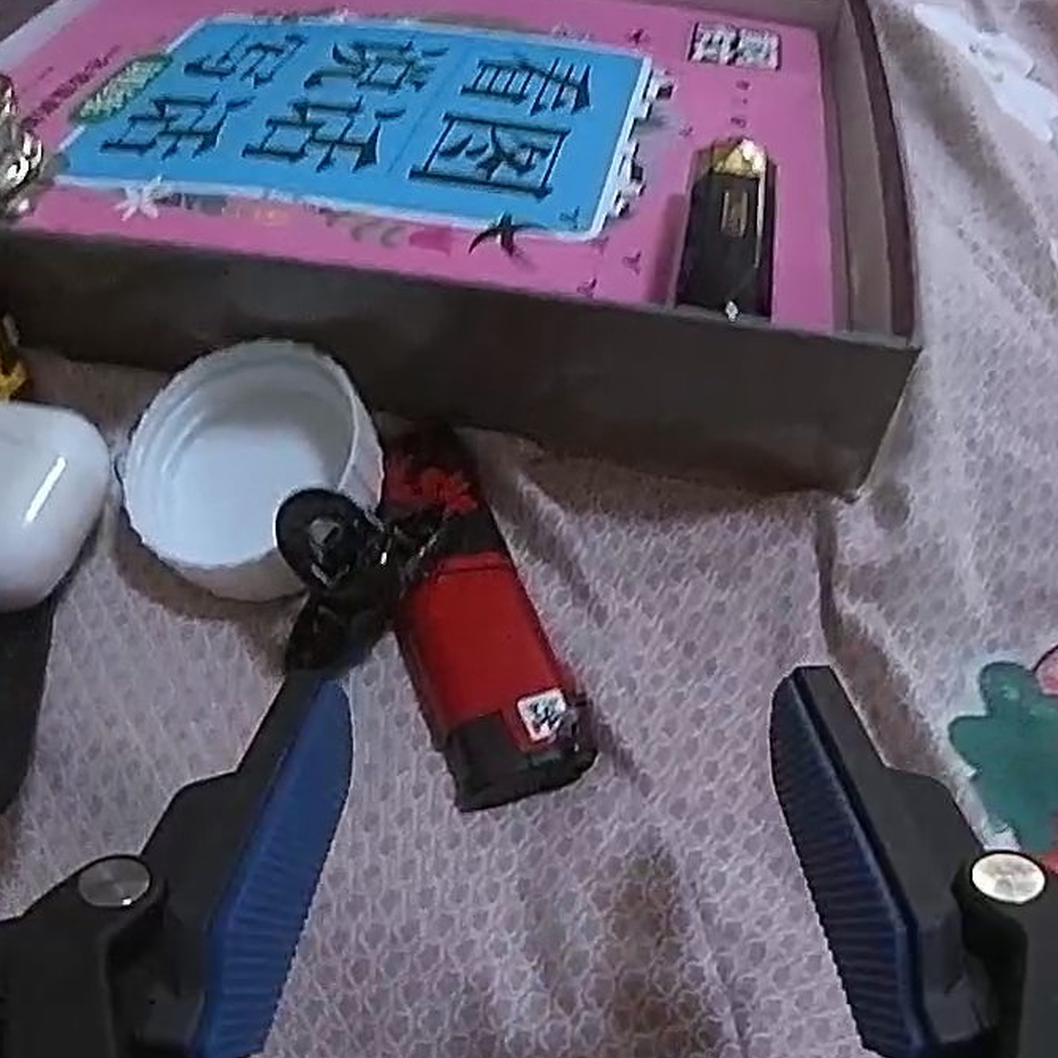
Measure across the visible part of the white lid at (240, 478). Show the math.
True size ≈ 5.0 cm
Opposite edges: (163, 560), (341, 371)
Apparent size = √((341 − 163)² + (560 − 371)²) = 260 px
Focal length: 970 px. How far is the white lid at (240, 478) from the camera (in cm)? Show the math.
Distance from the camera = focal length × true size / apparent size = 970 × 5.0 / 260 = 18.7 cm
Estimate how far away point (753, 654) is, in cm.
17.5
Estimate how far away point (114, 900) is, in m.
0.070
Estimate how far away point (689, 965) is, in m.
0.131
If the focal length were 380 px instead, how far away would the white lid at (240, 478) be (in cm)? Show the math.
Distance from the camera = focal length × true size / apparent size = 380 × 5.0 / 260 = 7.3 cm
